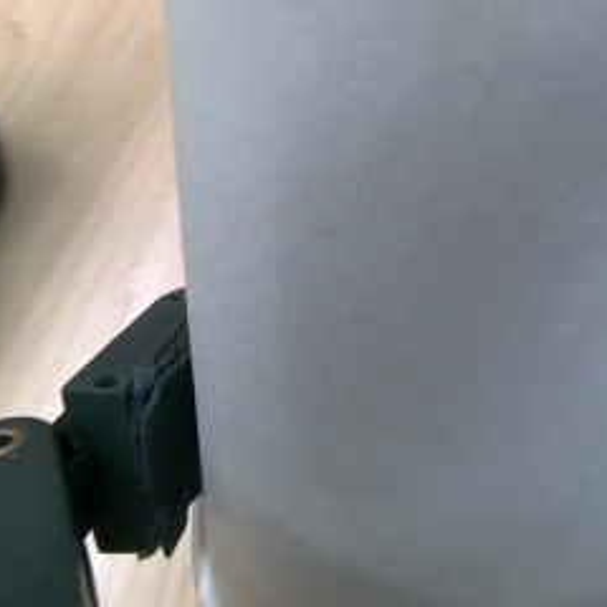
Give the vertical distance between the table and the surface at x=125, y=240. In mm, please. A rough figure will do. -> Its height is 0 millimeters.
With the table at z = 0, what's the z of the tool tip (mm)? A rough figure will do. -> The tips are 85 millimeters up.
